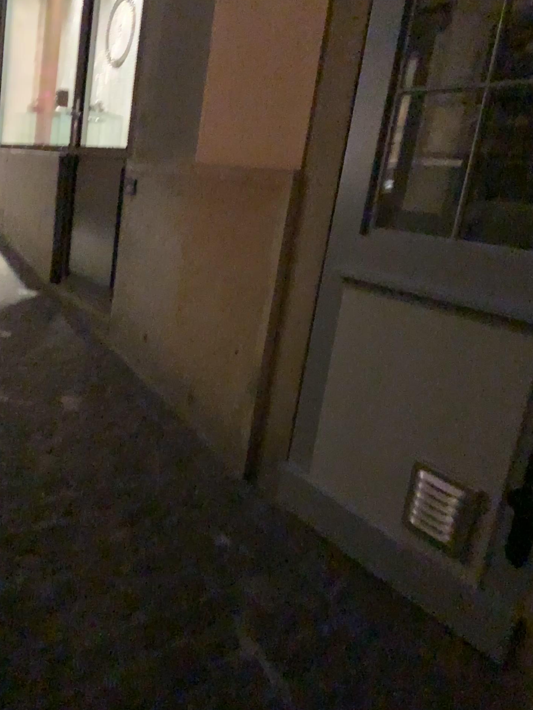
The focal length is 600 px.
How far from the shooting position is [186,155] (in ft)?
8.21

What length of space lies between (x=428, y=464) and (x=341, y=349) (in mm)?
438

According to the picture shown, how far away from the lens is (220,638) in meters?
1.53

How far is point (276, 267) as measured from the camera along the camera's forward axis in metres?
2.02

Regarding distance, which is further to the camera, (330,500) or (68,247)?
(68,247)

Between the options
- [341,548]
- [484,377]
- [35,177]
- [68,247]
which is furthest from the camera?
[35,177]

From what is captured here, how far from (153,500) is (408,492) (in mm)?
849

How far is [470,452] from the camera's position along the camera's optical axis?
4.85ft

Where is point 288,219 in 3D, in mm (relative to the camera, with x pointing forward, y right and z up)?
(1979, 71, 449)

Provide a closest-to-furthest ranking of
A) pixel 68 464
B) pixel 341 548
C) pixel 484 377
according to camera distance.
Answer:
pixel 484 377 → pixel 341 548 → pixel 68 464

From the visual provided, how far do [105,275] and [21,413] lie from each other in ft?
3.76

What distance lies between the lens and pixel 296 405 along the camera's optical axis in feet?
6.53

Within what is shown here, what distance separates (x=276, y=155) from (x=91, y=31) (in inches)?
87.3

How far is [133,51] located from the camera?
300 centimetres

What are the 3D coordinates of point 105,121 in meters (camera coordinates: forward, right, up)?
(3.49, -0.95, 1.37)

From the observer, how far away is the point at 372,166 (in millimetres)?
1757

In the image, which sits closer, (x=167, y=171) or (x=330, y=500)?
(x=330, y=500)

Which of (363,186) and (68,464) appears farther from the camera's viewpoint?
(68,464)

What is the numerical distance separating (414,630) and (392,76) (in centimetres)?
154

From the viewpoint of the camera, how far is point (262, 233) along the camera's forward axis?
2064 mm

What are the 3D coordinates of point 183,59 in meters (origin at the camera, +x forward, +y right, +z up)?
(2.53, -0.35, 1.26)

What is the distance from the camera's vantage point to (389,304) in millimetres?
1667

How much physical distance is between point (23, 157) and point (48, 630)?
3.52 meters
